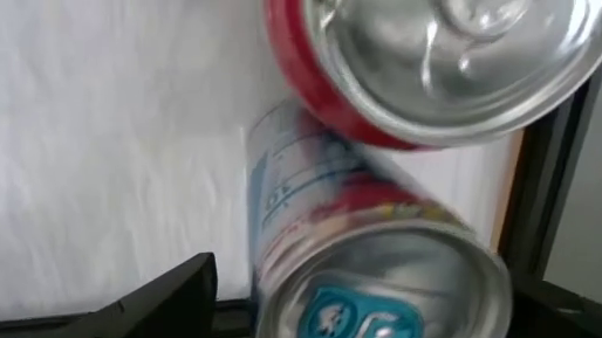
Horizontally, is the gripper to the left or right of the red-sided can at (446, 59) in the frame? left
Should the gripper move down or up in the image to line up with the red-sided can at (446, 59)? up
What should the robot do to move the blue-tabbed can at (376, 310) to where the red-sided can at (446, 59) is? Give the distances along the camera's left/right, up/down and forward/back. Use m. right 0.010 / up 0.046 / back 0.011
